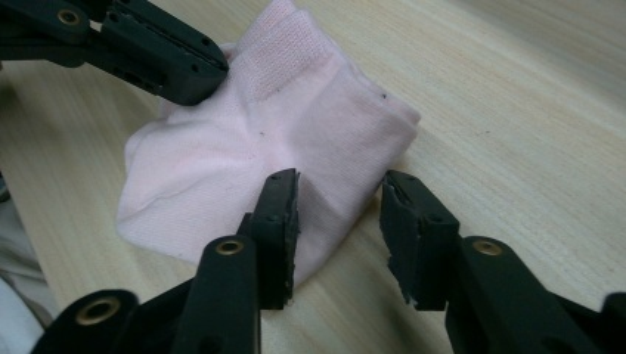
- i need the depth for the sock at pixel <296, 124>
a) 39.1 cm b) 9.9 cm c) 77.9 cm d) 19.7 cm
- b
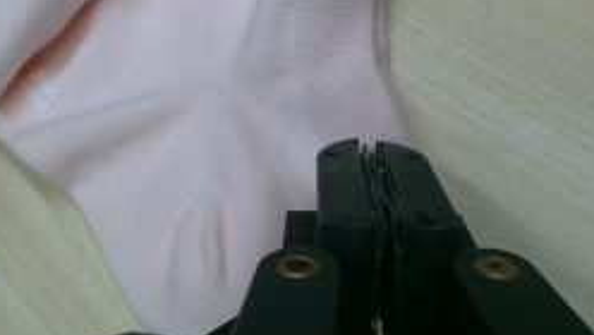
- i need the depth for the spot at pixel <188, 106>
a) 2.9 cm b) 22.4 cm c) 5.7 cm d) 11.3 cm
- d
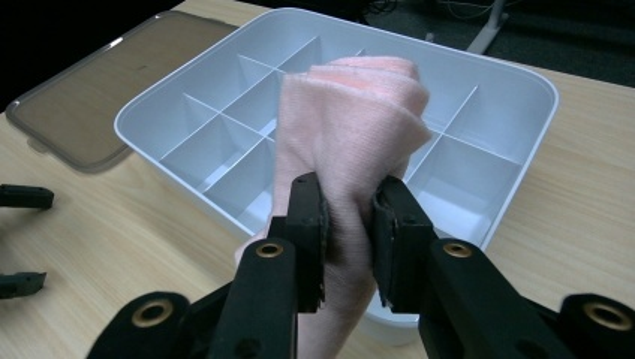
- i need the depth for the white divided tray at pixel <517, 83>
a) 27.1 cm b) 46.1 cm
- a
